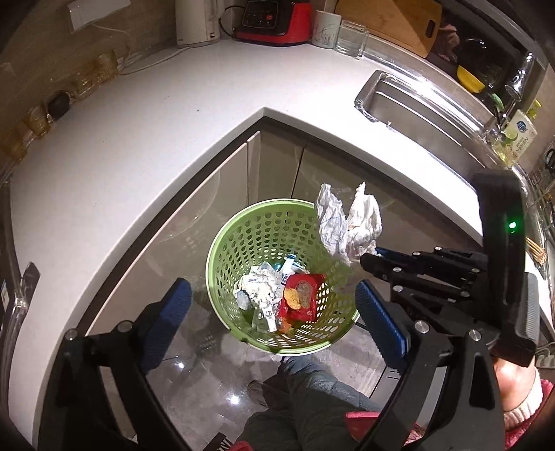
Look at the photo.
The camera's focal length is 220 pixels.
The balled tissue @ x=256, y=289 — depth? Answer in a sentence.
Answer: Looking through the camera, the balled tissue @ x=256, y=289 is about 47.4 centimetres away.
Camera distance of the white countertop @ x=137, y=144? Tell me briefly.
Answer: The depth of the white countertop @ x=137, y=144 is 23.0 centimetres.
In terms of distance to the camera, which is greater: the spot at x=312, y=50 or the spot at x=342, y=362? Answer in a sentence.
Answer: Of the spot at x=312, y=50 and the spot at x=342, y=362, the one farther from the camera is the spot at x=342, y=362.
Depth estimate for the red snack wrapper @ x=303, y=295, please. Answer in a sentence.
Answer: As far as I can tell, the red snack wrapper @ x=303, y=295 is 48.9 centimetres from the camera.
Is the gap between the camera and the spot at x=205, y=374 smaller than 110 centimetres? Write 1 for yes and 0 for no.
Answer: 1
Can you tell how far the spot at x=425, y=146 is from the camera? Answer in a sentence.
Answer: In this image, the depth of the spot at x=425, y=146 is roughly 57.8 centimetres.
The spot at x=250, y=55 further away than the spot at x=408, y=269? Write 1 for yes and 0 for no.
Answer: 1
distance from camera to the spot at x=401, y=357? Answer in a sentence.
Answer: From the viewpoint of this photo, the spot at x=401, y=357 is 6.1 centimetres away.
